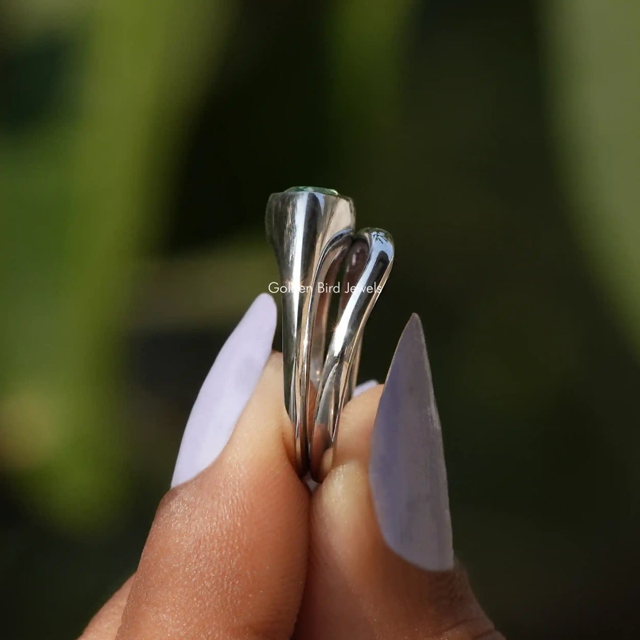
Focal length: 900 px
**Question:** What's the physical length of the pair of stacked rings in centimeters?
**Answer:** 2.4 centimeters.

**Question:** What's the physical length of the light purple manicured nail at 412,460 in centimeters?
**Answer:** 1.9 centimeters.

